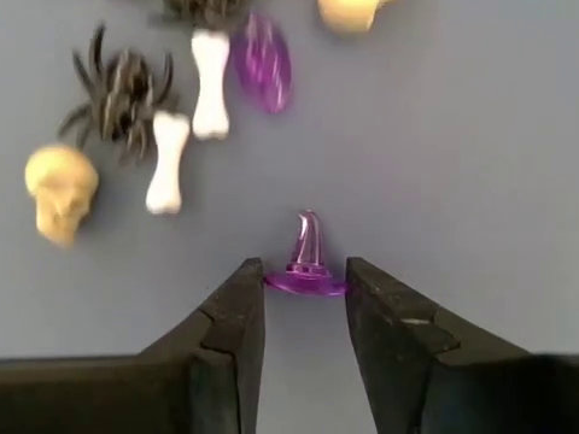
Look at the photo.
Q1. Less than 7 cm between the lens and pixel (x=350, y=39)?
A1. No

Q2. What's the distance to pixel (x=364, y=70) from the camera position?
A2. Around 10.3 cm

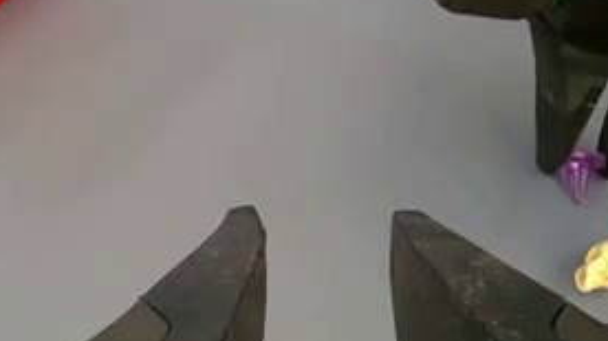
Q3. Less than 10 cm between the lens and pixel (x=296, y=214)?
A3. No

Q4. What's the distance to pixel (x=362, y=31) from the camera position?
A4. Around 34.8 cm

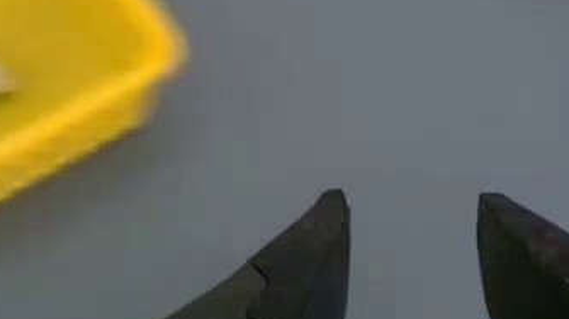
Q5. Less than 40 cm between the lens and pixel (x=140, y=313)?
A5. Yes

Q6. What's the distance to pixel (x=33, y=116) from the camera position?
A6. Around 18.9 cm

